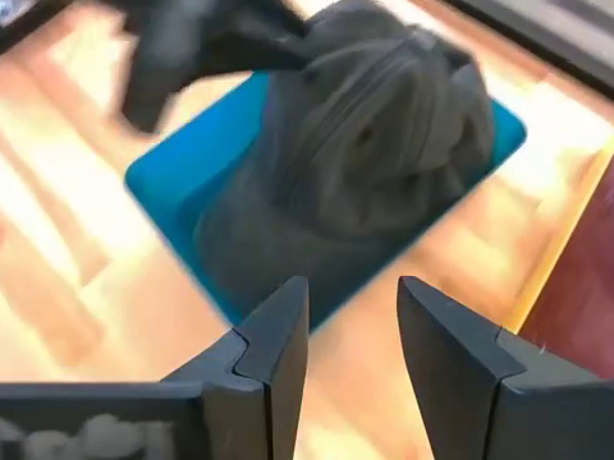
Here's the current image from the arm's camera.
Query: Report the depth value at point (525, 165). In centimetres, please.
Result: 36.4
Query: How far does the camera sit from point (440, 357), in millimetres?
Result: 78
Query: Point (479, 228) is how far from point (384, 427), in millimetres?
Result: 179
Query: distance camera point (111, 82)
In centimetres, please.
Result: 45.2
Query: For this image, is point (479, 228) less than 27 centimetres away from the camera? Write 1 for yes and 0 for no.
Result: 0
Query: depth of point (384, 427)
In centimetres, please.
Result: 30.5
